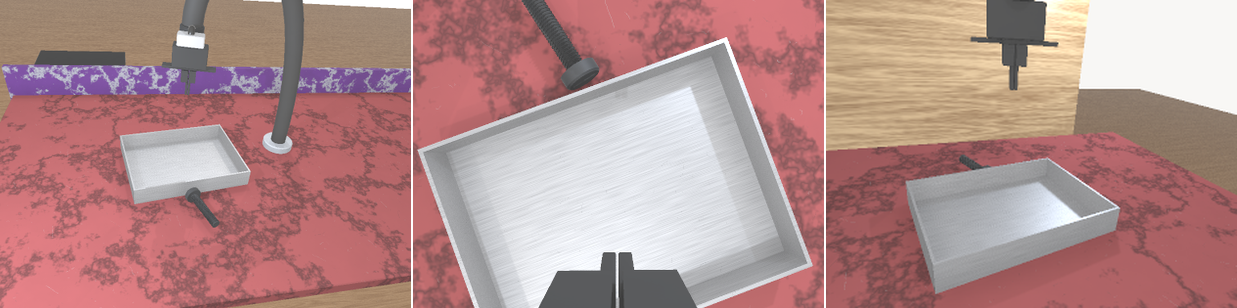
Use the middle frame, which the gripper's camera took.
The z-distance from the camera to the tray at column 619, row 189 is 349 mm.
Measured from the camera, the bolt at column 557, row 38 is 325 mm away.
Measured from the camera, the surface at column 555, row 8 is 354 mm away.
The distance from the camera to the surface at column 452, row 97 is 351 mm.
